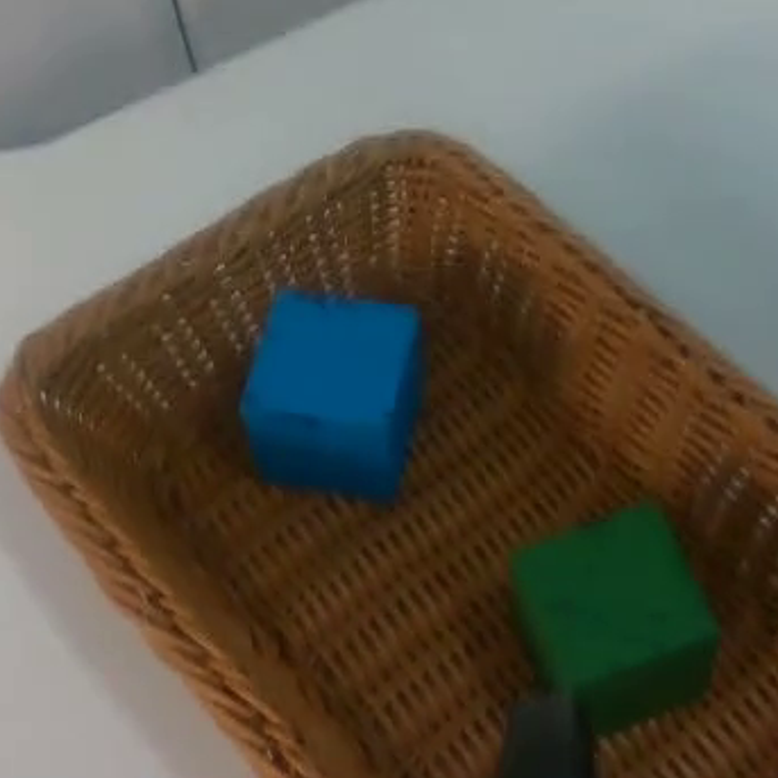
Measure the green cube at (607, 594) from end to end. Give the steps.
Actual size ≈ 6.3 cm
Edges: (580, 528), (656, 713)
Size in pixels = √((656 − 580)² + (713 − 528)²) = 200 px
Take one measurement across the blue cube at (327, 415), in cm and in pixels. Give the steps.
Actual size ≈ 6.6 cm
Edges: (317, 489), (345, 300)
Size in pixels = √((345 − 317)² + (489 − 300)²) = 191 px
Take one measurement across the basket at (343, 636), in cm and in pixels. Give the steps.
Actual size ≈ 19.6 cm
Edges: (259, 775), (713, 351)
Size in pixels = √((713 − 259)² + (775 − 351)²) = 621 px
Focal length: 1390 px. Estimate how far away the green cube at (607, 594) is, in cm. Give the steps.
Distance from the camera = focal length × actual size / size in pixels = 1390 × 6.3 / 200 = 43.8 cm
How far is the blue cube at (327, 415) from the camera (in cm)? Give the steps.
Distance from the camera = focal length × actual size / size in pixels = 1390 × 6.6 / 191 = 48.0 cm
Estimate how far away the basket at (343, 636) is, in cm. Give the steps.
Distance from the camera = focal length × actual size / size in pixels = 1390 × 19.6 / 621 = 43.9 cm
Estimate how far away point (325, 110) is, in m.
0.61
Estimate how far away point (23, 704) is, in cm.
46.3
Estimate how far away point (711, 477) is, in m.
0.46
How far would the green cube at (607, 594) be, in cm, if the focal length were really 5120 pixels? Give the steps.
Distance from the camera = focal length × actual size / size in pixels = 5120 × 6.3 / 200 = 161.3 cm
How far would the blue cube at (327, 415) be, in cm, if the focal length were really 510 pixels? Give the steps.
Distance from the camera = focal length × actual size / size in pixels = 510 × 6.6 / 191 = 17.6 cm
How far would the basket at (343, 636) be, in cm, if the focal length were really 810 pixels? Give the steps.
Distance from the camera = focal length × actual size / size in pixels = 810 × 19.6 / 621 = 25.6 cm
